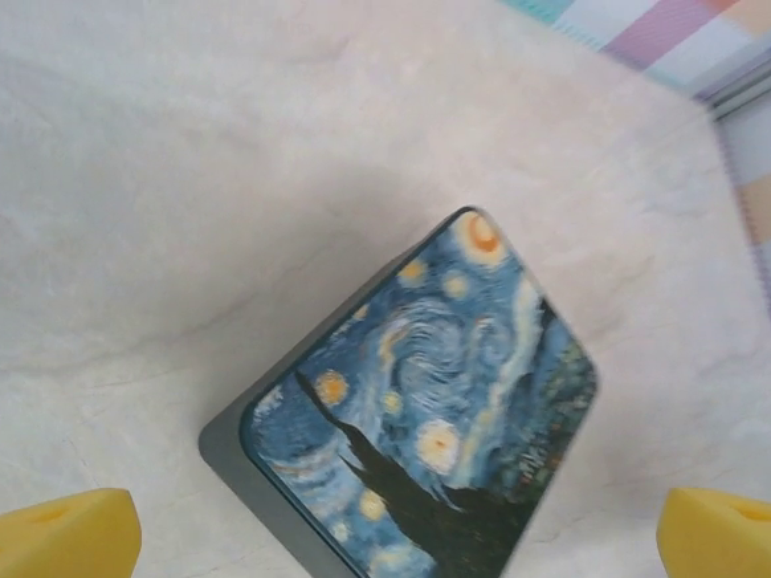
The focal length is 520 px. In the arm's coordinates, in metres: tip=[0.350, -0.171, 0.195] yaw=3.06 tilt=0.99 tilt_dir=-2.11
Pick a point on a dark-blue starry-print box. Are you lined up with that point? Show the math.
Dark-blue starry-print box: pixel (396, 450)
Where the gripper would land if lowered straight down: (175, 527)
Gap right in the image ≈ 0.065 m
Gap up in the image ≈ 0.029 m
Image right, in the arm's axes = (cos(yaw), sin(yaw)) = (cos(3.06), sin(3.06)) = (-0.997, 0.082)
Image up, in the arm's axes = (-sin(yaw), cos(yaw)) = (-0.082, -0.997)
Move = gap right * image right + gap up * image up = 0.065 * (-0.997, 0.082) + 0.029 * (-0.082, -0.997) = (-0.067, -0.024) m
New position = tip + move = (0.350, -0.171) + (-0.067, -0.024) = (0.283, -0.195) m
Length of the move = sqrt((-0.067)^2 + (-0.024)^2) = 0.071 m
Lined up (within 0.02 m)? 0.071 >= 0.02, so no
